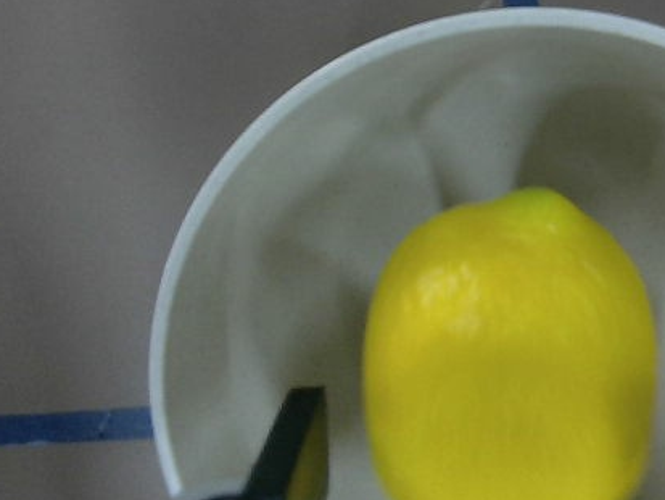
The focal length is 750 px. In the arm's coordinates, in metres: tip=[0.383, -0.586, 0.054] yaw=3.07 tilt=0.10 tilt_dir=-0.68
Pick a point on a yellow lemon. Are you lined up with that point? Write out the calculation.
Yellow lemon: pixel (512, 347)
Where the gripper would land: (501, 415)
Error right in the image ≈ 0.003 m
Error up in the image ≈ 0.016 m
Image right, in the arm's axes = (cos(yaw), sin(yaw)) = (cos(3.07), sin(3.07)) = (-0.997, 0.072)
Image up, in the arm's axes = (-sin(yaw), cos(yaw)) = (-0.072, -0.997)
Move = error right × image right + error up × image up = 0.003 × (-0.997, 0.072) + 0.016 × (-0.072, -0.997) = (-0.004, -0.016) m
Target = tip + move = (0.383, -0.586) + (-0.004, -0.016) = (0.379, -0.602) m
Distance to move = √((-0.004)² + (-0.016)²) = 0.016 m
Lined up (within 0.02 m)? 0.016 < 0.02, so yes
